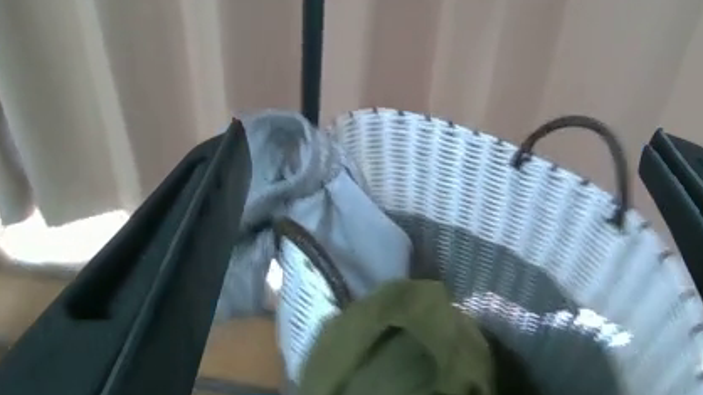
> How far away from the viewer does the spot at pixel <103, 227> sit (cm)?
Roughly 102.1 centimetres.
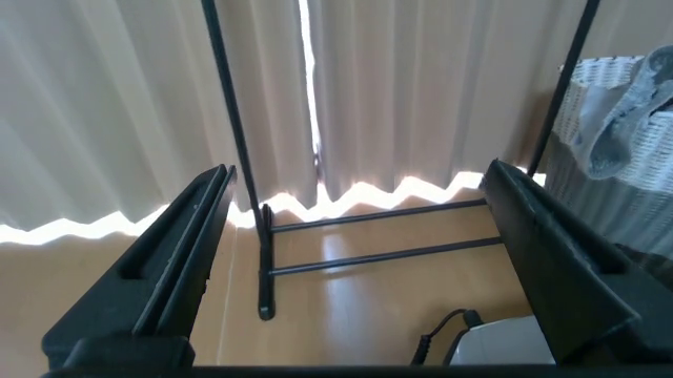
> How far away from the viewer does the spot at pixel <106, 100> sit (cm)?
Roughly 86.7 centimetres.
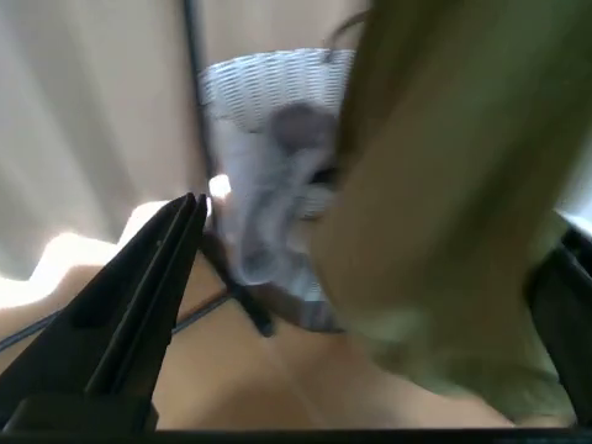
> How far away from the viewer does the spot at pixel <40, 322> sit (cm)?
Roughly 81.1 centimetres.
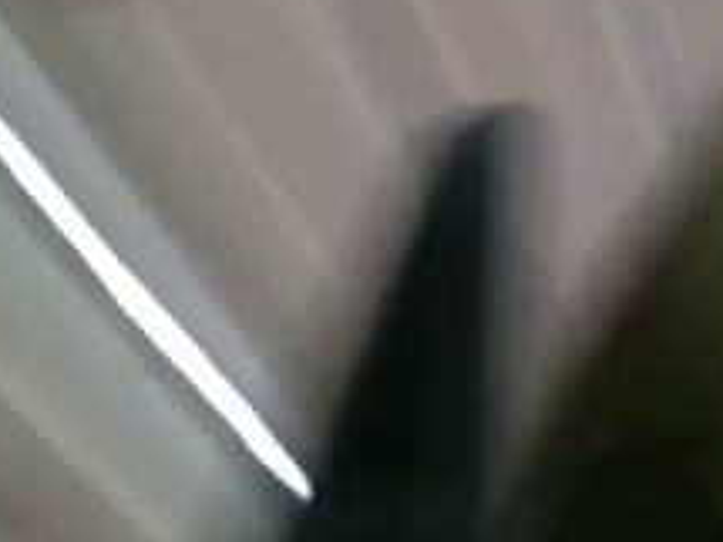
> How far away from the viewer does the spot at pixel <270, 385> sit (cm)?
Roughly 82.4 centimetres.
